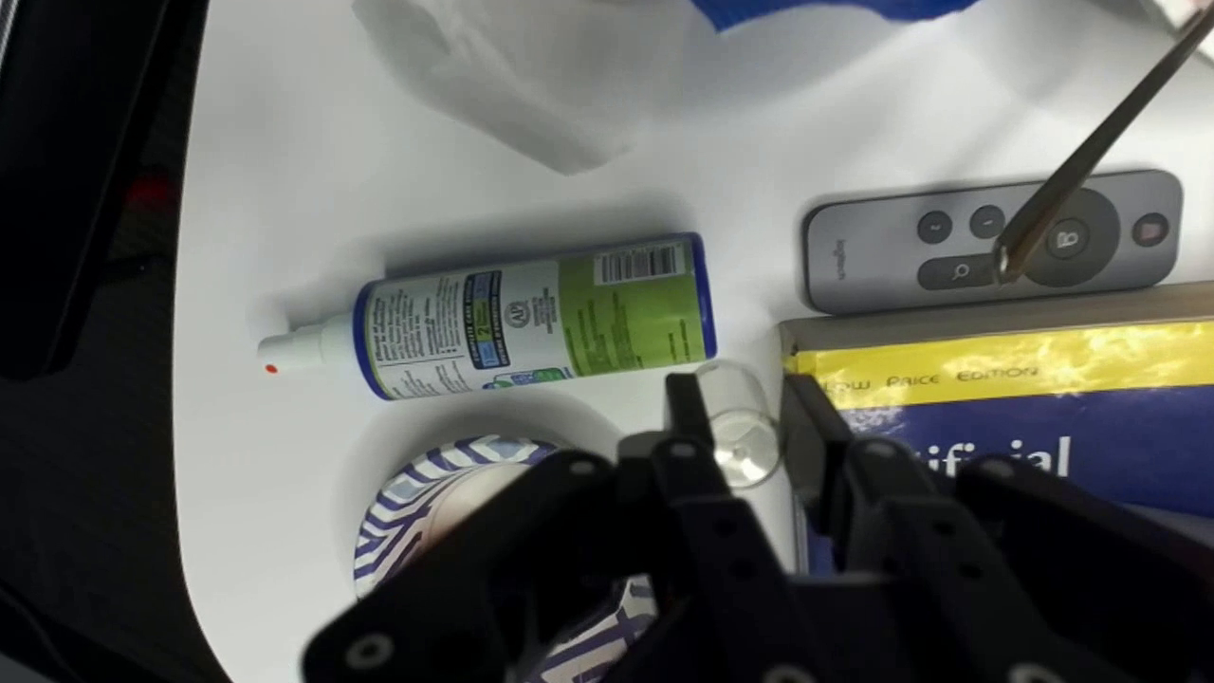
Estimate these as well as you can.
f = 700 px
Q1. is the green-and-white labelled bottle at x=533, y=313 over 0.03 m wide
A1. yes

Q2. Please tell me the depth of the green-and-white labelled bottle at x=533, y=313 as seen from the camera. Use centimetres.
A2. ~25.5 cm

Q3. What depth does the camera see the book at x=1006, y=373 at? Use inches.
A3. ~9.9 in

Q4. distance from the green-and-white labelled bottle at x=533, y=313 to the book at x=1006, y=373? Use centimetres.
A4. ~17.3 cm

